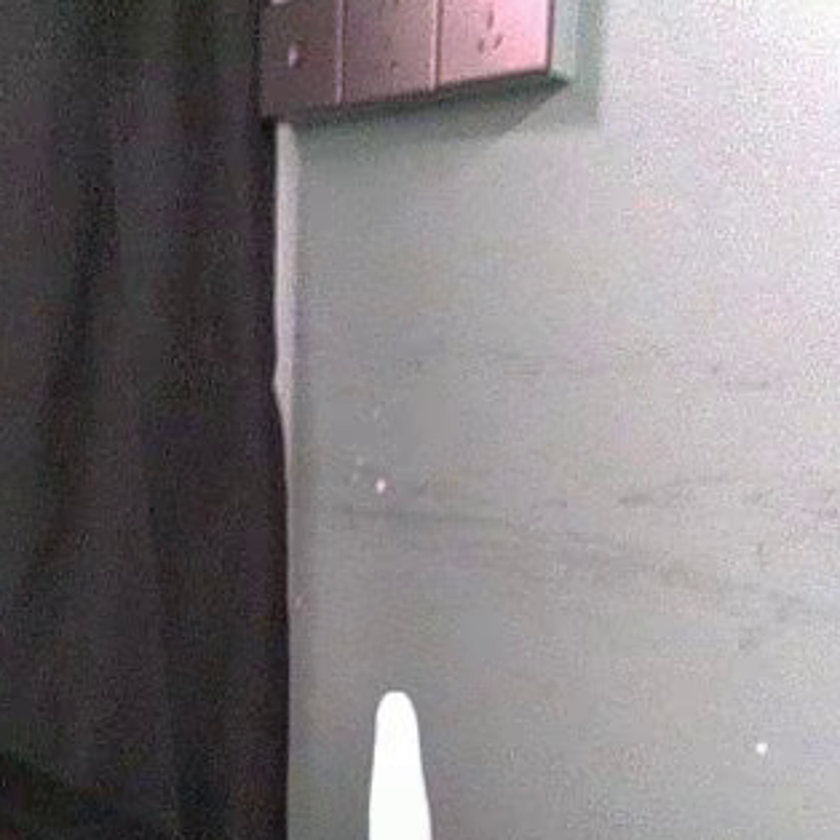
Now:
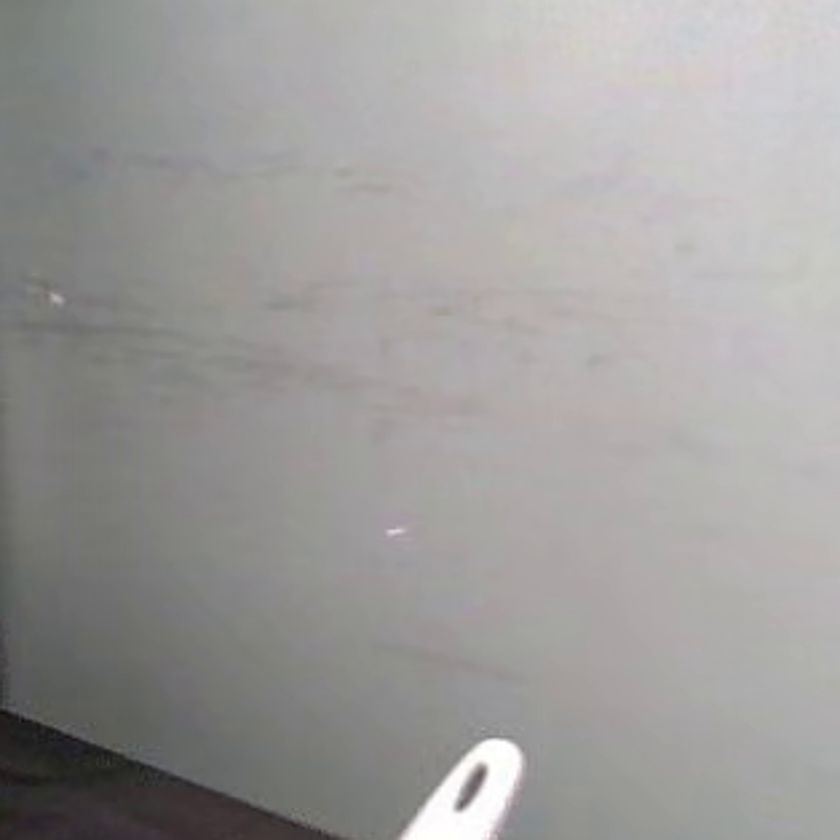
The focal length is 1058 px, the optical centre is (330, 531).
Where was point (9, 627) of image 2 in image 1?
[300, 815]
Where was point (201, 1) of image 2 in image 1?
[562, 203]
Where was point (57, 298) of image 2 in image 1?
[382, 486]
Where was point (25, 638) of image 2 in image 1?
[316, 828]
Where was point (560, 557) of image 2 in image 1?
out of view
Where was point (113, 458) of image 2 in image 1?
[432, 650]
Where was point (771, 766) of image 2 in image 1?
out of view
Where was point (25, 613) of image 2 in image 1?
[318, 803]
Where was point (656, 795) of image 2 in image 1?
out of view
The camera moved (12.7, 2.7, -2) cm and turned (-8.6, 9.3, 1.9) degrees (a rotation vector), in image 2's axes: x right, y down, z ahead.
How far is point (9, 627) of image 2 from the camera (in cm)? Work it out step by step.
Match in image 1: (300, 815)
Lens distortion: small
Corrected for the turn = (300, 815) rotated by (8.6, -9.3, -1.9) degrees = (136, 657)
Disparity in x = 136 - 9 = 127 px
Pixels from centre = 136 - 330 = -194 px
Depth = (focal length * move right - pixels from centre * move ahead) / disparity = (1058 * 12.7 - (-194) * (-2)) / 127 = (13436.6 - 388) / 127 = 13048.6 / 127 = 102.7 cm
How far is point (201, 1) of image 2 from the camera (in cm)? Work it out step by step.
Match in image 1: (562, 203)
Lens distortion: small
Corrected for the turn = (562, 203) rotated by (8.6, -9.3, -1.9) degrees = (381, 23)
Disparity in x = 381 - 201 = 180 px
Pixels from centre = 381 - 330 = 51 px
Depth = (focal length * move right - pixels from centre * move ahead) / disparity = (1058 * 12.7 - 51 * (-2)) / 180 = (13436.6 - (-102)) / 180 = 13538.6 / 180 = 75.2 cm
